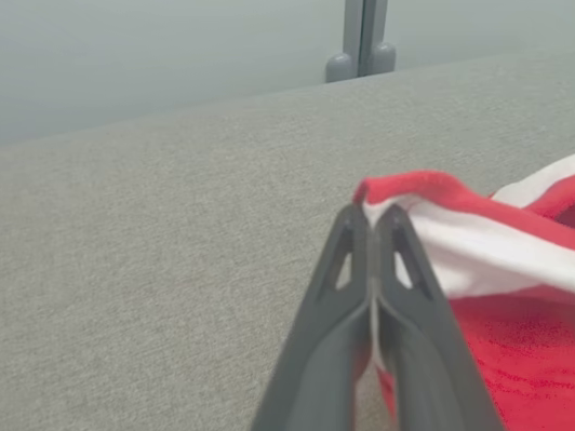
further back: point [4, 139] or point [281, 223]: Point [4, 139].
distance to point [363, 146] minus distance to point [436, 183]: 0.26 m.
point [68, 300] observed depth: 0.29 m.
depth of point [392, 11]: 0.74 m.
point [231, 78] depth value: 0.71 m.
measured distance point [281, 223] to point [436, 183]: 0.21 m.
